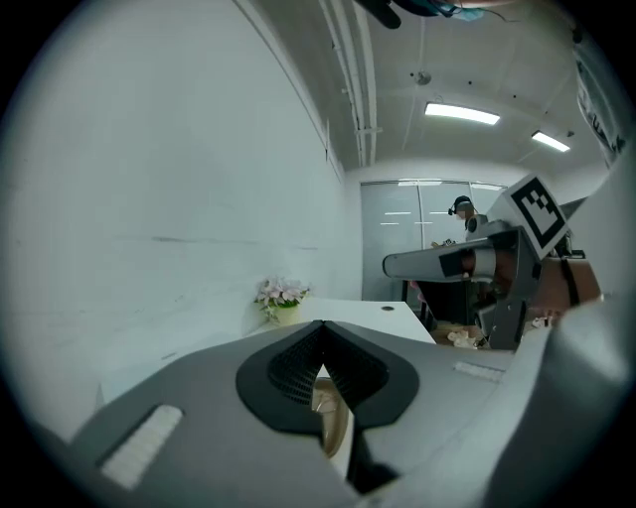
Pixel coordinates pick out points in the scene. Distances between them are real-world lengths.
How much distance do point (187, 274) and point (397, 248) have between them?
2.605m

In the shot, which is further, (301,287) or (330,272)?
(330,272)

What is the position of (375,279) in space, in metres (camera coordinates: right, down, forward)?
(0.957, 0.470, 2.448)

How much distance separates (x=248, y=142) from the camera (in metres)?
0.433

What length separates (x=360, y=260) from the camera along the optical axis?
247.1 centimetres

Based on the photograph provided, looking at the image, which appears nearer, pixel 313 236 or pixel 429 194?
pixel 313 236

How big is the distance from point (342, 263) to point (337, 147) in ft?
5.618

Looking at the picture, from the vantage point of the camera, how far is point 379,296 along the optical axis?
2423 millimetres

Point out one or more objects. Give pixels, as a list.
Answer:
- tan case (333, 422)

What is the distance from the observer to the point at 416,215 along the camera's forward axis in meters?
2.215

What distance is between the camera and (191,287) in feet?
0.926

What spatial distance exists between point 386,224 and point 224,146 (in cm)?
247.9

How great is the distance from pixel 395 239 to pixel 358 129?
1740 millimetres

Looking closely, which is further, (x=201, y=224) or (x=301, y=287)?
(x=301, y=287)

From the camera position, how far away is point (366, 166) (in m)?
2.424

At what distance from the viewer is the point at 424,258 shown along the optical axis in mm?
123

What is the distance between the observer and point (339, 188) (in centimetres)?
200.2

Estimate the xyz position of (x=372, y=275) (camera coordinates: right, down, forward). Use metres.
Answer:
(0.906, 0.402, 2.463)
